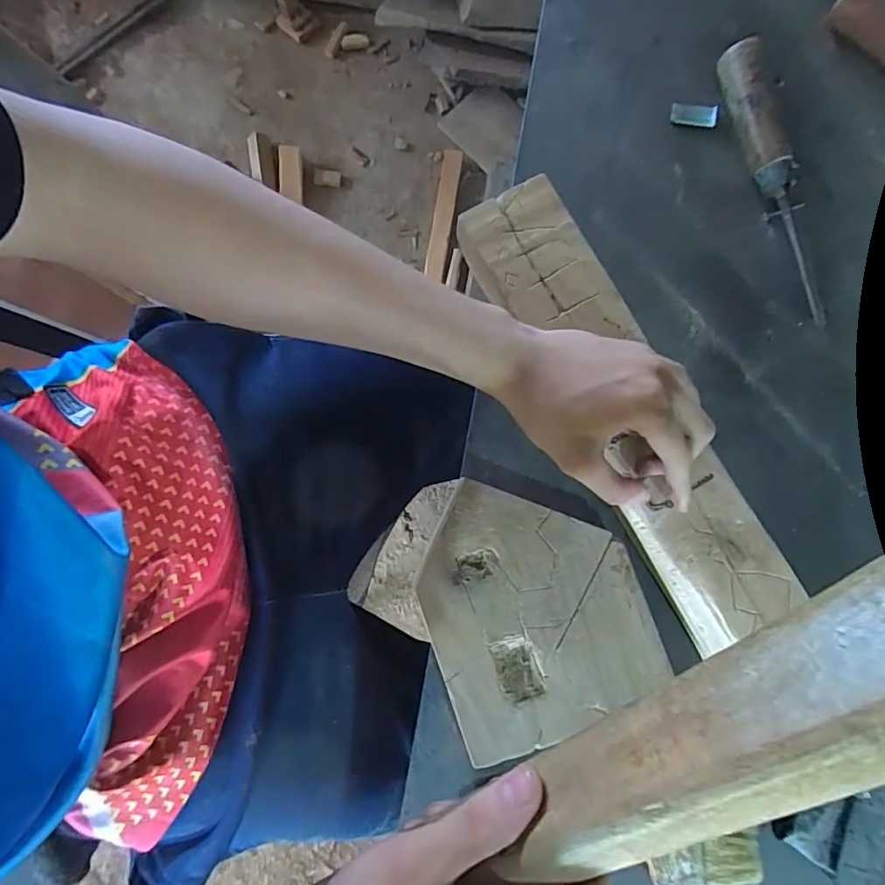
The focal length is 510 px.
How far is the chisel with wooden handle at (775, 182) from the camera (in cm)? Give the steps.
Edge pixels: (735, 42), (817, 325)
Physical span ≈ 22.8 cm
Span in the image = √((817 − 735)² + (325 − 42)²) = 295 px
Depth = focal length × physical span / span in the image = 510 × 22.8 / 295 = 39.4 cm
